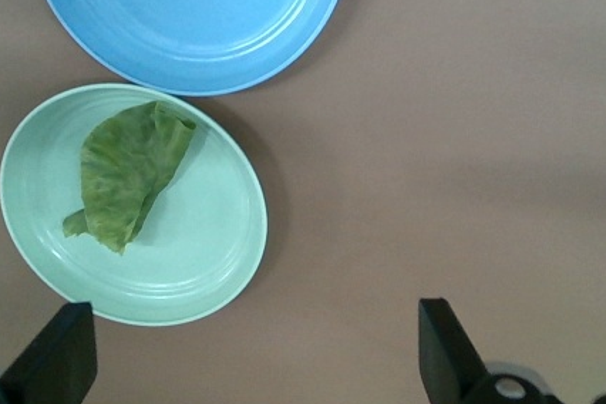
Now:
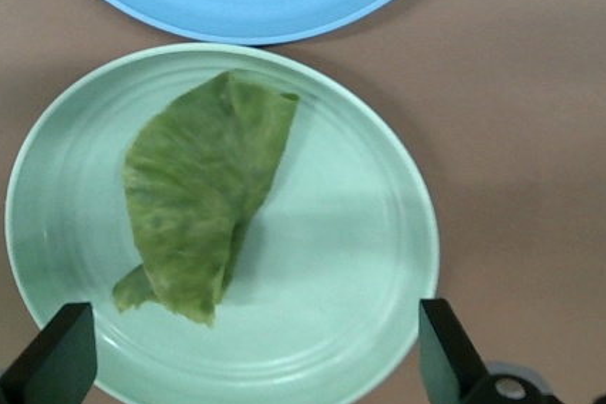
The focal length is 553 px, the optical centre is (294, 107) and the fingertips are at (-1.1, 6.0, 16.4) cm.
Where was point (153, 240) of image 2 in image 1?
[93, 196]
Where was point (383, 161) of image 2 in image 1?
[244, 174]
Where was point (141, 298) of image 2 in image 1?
[80, 230]
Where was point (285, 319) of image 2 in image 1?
[171, 259]
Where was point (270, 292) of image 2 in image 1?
[165, 241]
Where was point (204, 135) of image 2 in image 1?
[136, 137]
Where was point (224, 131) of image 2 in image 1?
[149, 137]
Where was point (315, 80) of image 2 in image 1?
[207, 121]
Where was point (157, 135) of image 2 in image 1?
[106, 131]
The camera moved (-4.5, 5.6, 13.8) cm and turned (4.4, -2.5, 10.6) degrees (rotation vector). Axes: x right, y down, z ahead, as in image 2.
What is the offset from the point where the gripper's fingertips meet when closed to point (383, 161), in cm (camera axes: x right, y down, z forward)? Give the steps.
Match in image 1: (244, 174)
Lens distortion: small
Without the rotation = (244, 174) rotated by (-4.4, 2.5, -10.6) degrees = (285, 223)
Shift in x = 285 - 383 = -98 px
Pixels from centre = 285 - 294 = -9 px
Depth = (focal length * move right - pixels from centre * move ahead) / shift = (553 * (-4.5) - (-9) * 13.8) / (-98) = (-2488.5 - (-124.2)) / (-98) = -2364.3 / (-98) = 24.1 cm
Right of the camera = (x - centre x) * depth / focal length = (383 - 294) * 24.1 / 553 = 3.9 cm
Down from the camera = (y - centre y) * depth / focal length = (161 - 107) * 24.1 / 553 = 2.4 cm
From the fingertips = (right, down, depth) - fingertips = (3.9, 2.4, 24.1) - (-1.1, 6.0, 16.4) = (5.0, -3.6, 7.7) cm
Between the fingers? no
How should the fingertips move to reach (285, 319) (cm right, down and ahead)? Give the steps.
Match in image 1: (171, 259)
Lens distortion: small
Without the rotation = (171, 259) rotated by (-4.4, 2.5, -10.6) degrees = (228, 323)
Shift in x = 228 - 285 = -57 px
Pixels from centre = 228 - 294 = -66 px
Depth = (focal length * move right - pixels from centre * move ahead) / shift = (553 * (-4.5) - (-66) * 13.8) / (-57) = (-2488.5 - (-910.8)) / (-57) = -1577.7 / (-57) = 27.7 cm
Right of the camera = (x - centre x) * depth / focal length = (285 - 294) * 27.7 / 553 = -0.5 cm
Down from the camera = (y - centre y) * depth / focal length = (319 - 107) * 27.7 / 553 = 10.6 cm
From the fingertips = (right, down, depth) - fingertips = (-0.5, 10.6, 27.7) - (-1.1, 6.0, 16.4) = (0.6, 4.6, 11.3) cm
Between the fingers? no
